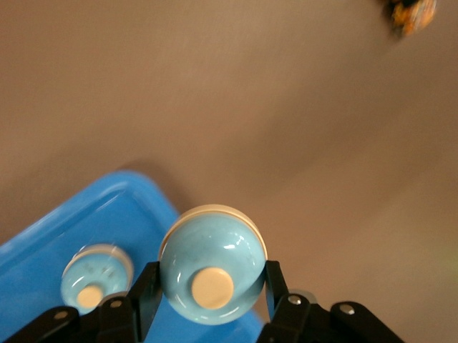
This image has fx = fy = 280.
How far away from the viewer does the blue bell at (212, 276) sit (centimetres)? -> 12.9
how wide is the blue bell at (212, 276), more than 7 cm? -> nope
